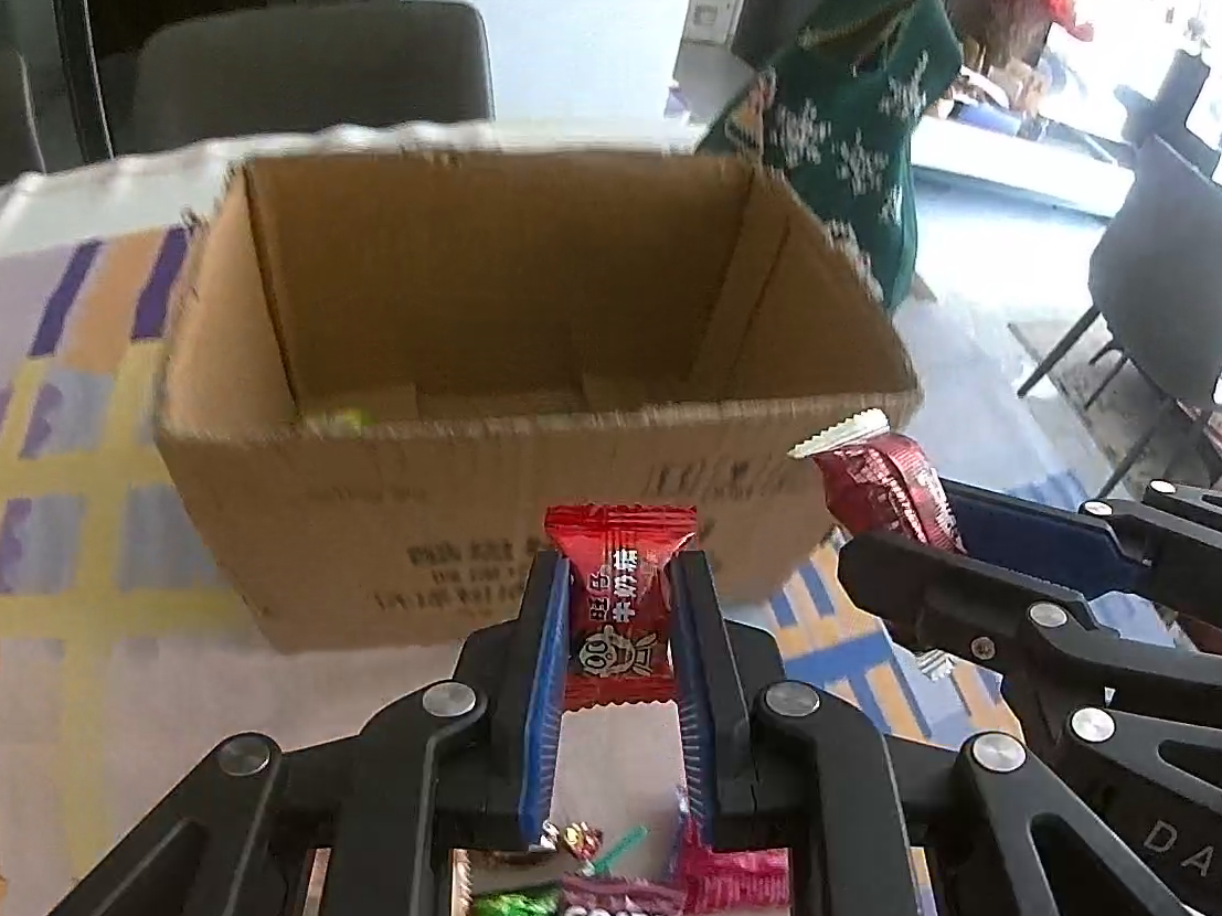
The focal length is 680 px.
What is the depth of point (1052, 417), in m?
1.587
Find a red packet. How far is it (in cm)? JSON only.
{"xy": [616, 547], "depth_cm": 12.2}
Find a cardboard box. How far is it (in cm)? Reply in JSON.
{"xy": [537, 329], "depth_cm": 33.7}
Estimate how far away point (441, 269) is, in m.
0.296
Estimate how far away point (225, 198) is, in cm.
21.4
